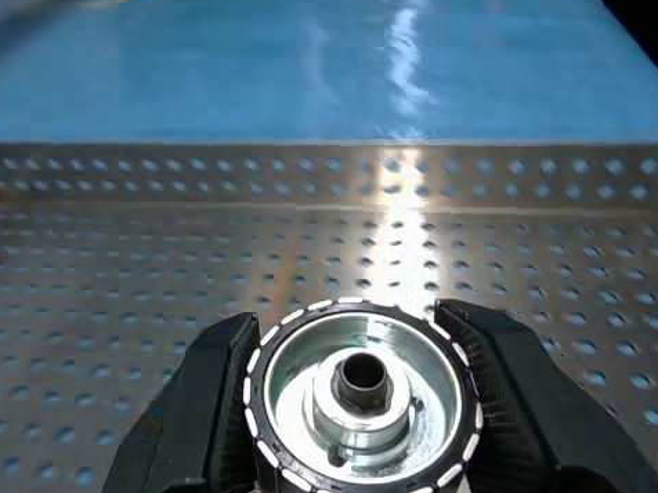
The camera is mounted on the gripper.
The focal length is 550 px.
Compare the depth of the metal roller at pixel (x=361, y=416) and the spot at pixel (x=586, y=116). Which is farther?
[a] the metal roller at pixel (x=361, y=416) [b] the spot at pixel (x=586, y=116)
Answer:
[b]
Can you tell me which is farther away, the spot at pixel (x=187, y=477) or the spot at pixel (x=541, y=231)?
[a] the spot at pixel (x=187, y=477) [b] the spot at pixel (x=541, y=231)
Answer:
[b]
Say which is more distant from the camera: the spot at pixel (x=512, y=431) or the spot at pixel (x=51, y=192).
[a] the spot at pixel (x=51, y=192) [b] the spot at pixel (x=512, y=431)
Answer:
[a]
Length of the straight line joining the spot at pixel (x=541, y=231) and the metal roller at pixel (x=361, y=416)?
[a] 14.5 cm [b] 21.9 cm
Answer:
[b]
